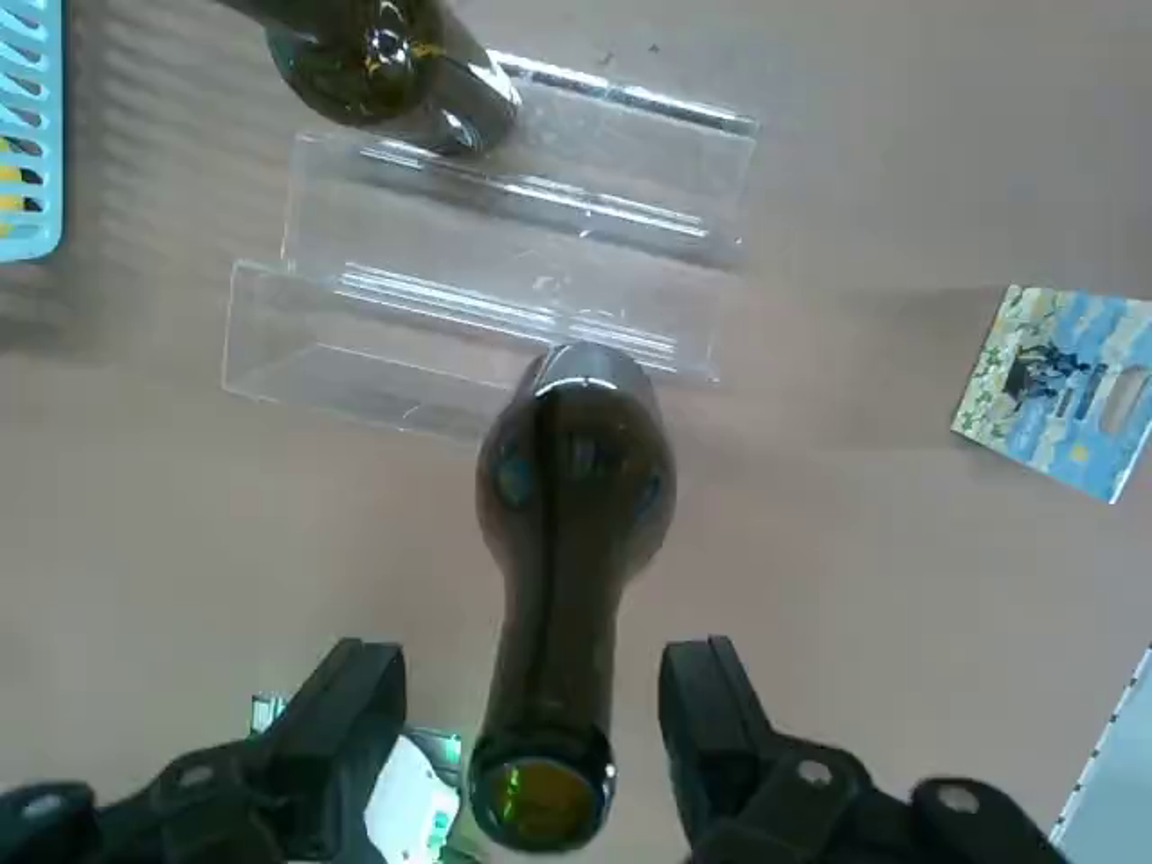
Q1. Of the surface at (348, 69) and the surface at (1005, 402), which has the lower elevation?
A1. surface at (1005, 402)

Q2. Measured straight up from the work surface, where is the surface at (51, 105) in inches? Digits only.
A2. 0.6

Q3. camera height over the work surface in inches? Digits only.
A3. 21.6

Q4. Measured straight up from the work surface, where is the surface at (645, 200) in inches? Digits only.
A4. 0.0

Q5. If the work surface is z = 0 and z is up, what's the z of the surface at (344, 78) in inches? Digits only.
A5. 10.1

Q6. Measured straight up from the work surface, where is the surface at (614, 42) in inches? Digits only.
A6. 0.0

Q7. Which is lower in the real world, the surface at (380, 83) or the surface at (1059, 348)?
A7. surface at (1059, 348)

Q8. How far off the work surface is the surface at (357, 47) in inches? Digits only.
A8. 10.4

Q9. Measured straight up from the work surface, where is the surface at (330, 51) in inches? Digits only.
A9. 10.5

